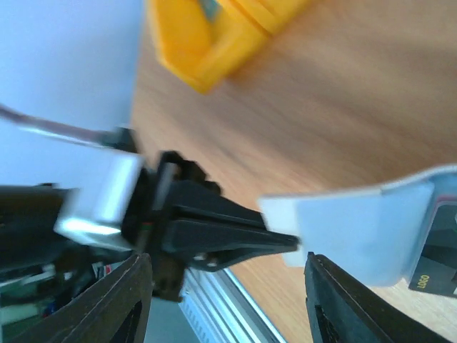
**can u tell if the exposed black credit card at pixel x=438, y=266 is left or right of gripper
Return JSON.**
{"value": "right"}

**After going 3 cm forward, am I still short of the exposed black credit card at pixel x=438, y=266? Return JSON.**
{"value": true}

